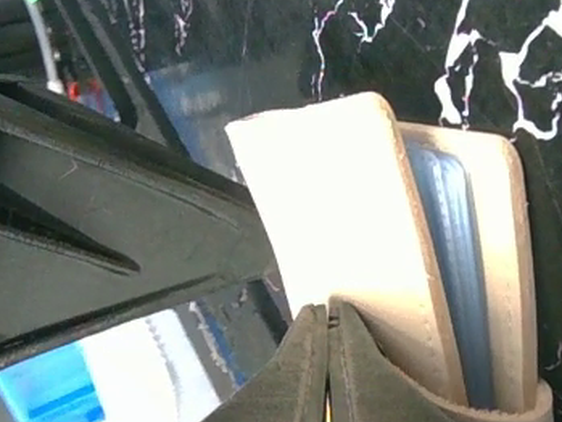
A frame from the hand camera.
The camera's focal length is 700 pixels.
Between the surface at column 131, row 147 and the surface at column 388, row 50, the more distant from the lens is the surface at column 131, row 147.
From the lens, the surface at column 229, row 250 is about 0.162m away.
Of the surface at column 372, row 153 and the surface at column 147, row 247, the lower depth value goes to the surface at column 372, row 153.
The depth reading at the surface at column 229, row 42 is 0.186m.
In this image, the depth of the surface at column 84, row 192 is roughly 0.156m.
